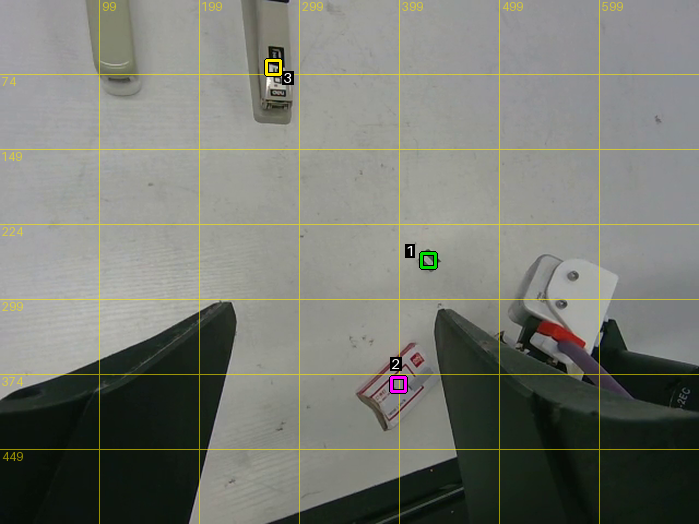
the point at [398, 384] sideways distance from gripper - 5 cm to the right
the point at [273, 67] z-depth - 35 cm
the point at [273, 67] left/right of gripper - Left
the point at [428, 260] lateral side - Right
